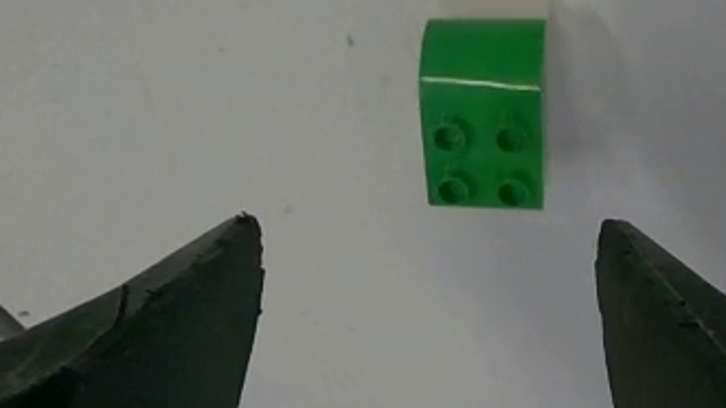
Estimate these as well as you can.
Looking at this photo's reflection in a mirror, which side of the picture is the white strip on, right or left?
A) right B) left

B

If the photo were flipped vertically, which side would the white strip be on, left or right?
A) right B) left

A

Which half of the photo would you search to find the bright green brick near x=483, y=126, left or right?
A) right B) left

A

